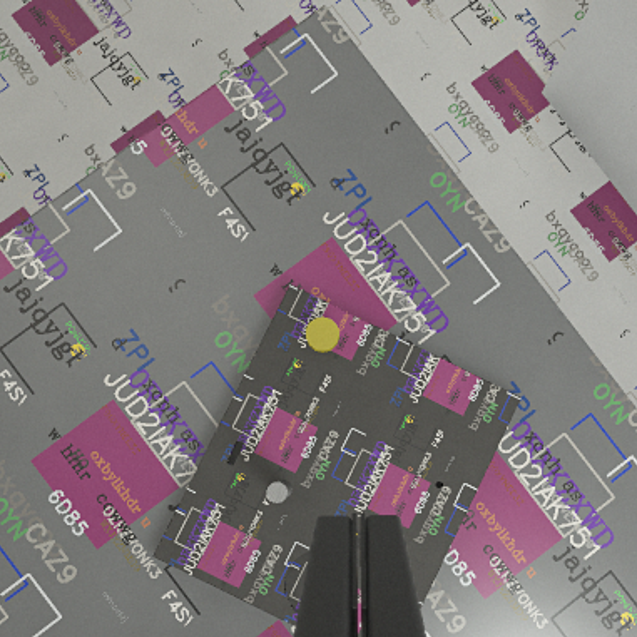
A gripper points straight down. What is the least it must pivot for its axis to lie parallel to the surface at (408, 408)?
around 90°

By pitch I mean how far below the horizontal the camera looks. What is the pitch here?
around 81°

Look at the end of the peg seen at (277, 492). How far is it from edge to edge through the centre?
around 1.0 cm

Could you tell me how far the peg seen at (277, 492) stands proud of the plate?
around 4.5 cm

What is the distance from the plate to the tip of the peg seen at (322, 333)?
around 0.9 cm

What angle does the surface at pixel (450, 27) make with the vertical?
around 90°

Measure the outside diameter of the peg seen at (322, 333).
around 1.8 cm

